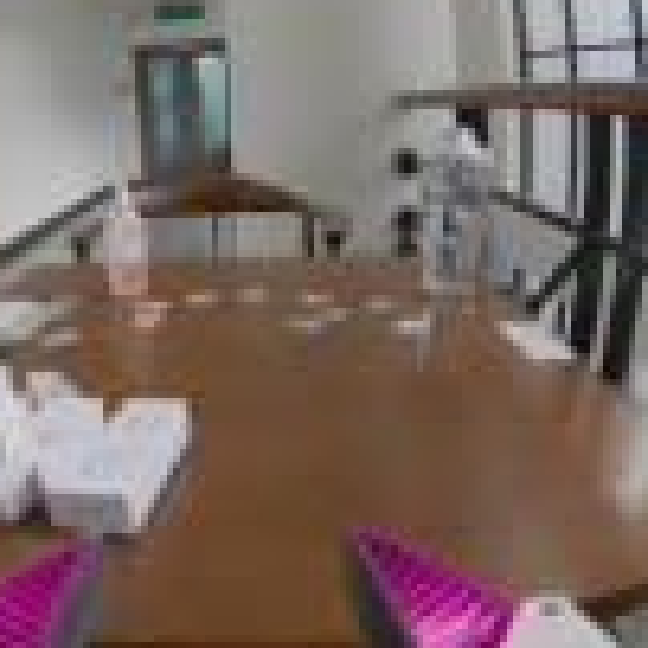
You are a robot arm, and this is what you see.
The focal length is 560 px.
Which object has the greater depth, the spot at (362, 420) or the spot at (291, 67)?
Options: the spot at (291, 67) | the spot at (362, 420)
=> the spot at (291, 67)
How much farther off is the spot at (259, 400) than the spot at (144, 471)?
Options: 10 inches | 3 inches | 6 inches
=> 6 inches
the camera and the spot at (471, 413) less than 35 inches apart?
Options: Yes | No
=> Yes
